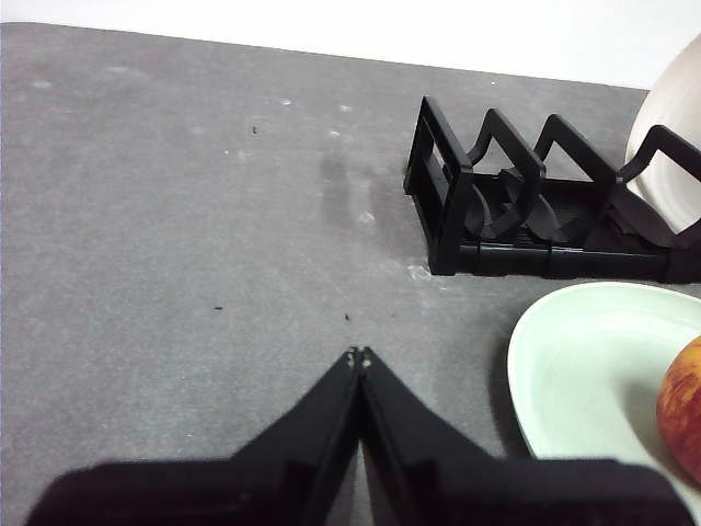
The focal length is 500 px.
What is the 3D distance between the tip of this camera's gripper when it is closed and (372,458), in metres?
0.034

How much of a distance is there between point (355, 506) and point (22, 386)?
160mm

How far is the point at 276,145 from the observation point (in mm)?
451

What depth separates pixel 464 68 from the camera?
2.410ft

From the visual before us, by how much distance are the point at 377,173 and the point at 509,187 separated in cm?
11.2

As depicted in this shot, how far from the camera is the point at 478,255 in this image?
0.331 metres

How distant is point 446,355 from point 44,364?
202 mm

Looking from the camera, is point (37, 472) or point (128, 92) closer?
point (37, 472)

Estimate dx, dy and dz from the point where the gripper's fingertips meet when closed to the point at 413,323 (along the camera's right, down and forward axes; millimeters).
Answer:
(32, 9, 161)

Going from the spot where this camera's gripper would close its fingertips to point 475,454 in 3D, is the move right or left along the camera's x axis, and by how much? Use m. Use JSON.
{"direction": "right", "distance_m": 0.019}

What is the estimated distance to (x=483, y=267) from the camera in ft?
1.105

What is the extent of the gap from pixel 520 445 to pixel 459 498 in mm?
208

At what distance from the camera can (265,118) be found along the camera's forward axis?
49.2cm

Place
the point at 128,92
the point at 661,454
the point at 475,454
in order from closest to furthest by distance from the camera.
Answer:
1. the point at 475,454
2. the point at 661,454
3. the point at 128,92

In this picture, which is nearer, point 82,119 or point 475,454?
point 475,454

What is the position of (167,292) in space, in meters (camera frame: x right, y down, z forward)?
(-0.110, 0.016, 0.286)

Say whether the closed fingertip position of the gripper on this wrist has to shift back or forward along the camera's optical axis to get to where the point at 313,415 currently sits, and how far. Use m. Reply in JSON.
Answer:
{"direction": "back", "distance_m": 0.040}

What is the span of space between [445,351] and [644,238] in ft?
0.659

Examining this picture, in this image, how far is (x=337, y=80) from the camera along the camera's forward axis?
61.1 cm

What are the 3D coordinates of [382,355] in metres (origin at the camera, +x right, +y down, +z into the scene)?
(0.013, 0.050, 0.271)

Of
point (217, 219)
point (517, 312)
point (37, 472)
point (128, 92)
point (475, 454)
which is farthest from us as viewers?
point (128, 92)

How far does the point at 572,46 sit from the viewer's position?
2.385 ft

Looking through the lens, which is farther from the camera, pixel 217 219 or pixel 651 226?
pixel 651 226

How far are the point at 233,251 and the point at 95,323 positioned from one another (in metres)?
0.092

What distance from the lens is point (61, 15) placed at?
62.4 cm

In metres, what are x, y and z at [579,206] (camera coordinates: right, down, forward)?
(0.187, -0.049, 0.423)

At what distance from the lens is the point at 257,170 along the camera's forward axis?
16.14 inches
